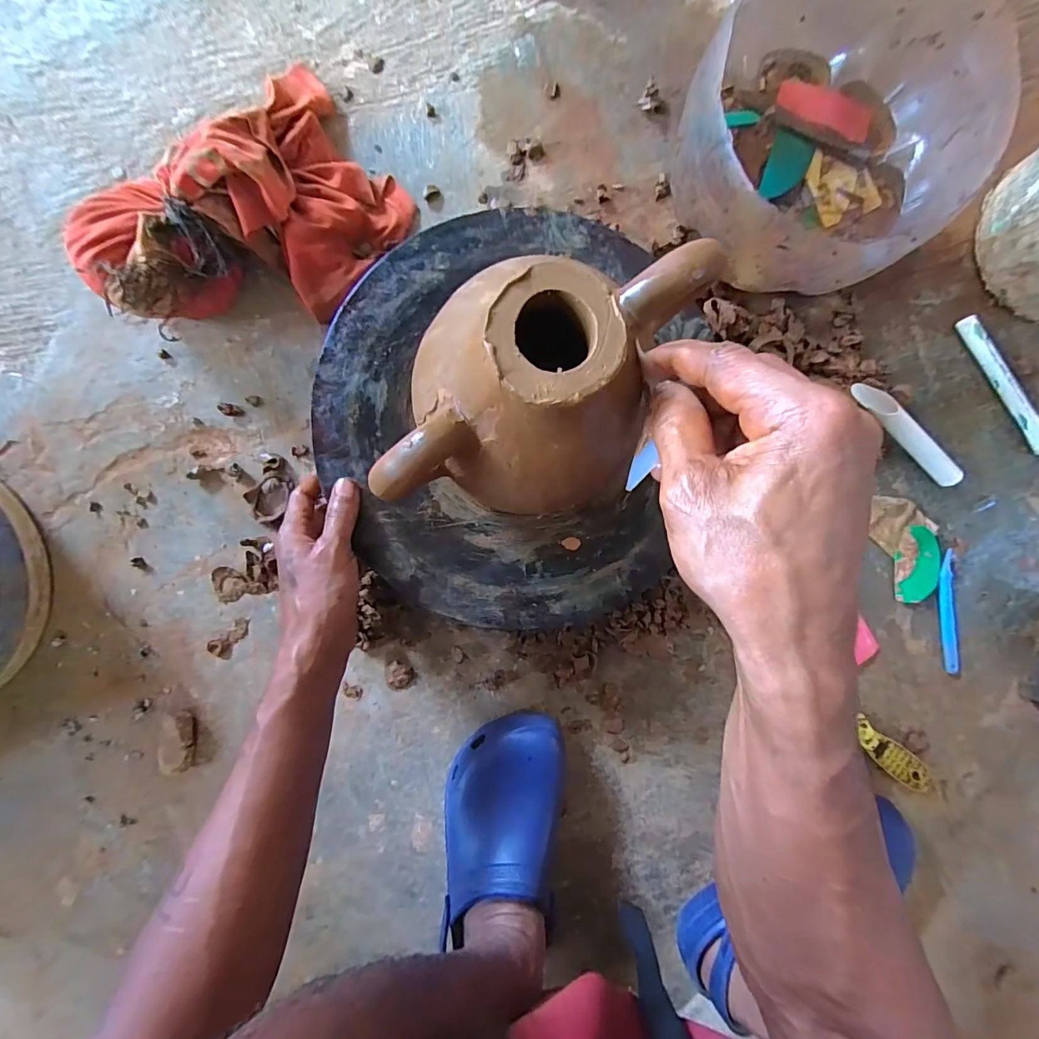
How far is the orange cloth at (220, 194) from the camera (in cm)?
41.2
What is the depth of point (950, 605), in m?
0.496
